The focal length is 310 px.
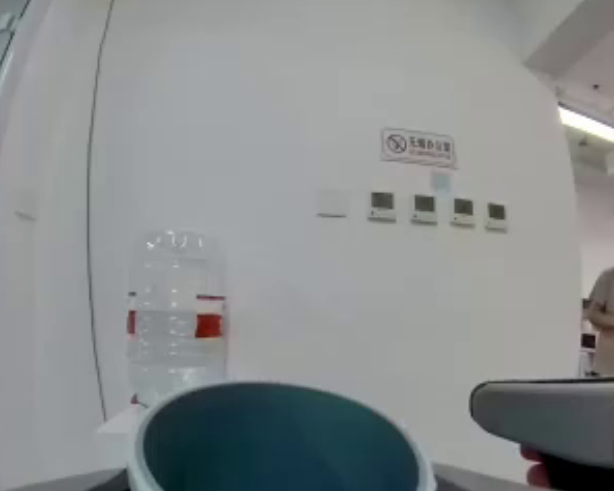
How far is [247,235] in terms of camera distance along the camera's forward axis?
961 mm

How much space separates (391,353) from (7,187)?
1.352 meters

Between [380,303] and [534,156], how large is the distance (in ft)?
2.898

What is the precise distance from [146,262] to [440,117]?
109.2 centimetres

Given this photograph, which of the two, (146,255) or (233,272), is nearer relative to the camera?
(146,255)

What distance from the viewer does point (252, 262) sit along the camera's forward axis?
37.19 inches

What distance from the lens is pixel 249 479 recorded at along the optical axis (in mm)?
85

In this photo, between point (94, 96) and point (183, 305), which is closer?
point (183, 305)

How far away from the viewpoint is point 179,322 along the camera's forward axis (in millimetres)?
661

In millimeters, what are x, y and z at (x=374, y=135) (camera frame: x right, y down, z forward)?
(229, -376, 1068)

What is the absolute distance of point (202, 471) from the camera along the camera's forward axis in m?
0.078

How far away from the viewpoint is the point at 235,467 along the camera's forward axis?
85mm

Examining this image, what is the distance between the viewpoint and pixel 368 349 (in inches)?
36.24

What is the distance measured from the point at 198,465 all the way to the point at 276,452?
27mm

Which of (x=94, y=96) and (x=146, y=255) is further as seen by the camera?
(x=94, y=96)

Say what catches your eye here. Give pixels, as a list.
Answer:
- clear bottle [177,318]

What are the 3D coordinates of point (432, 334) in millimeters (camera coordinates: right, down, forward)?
(408, 274, 948)

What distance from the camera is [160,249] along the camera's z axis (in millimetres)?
699
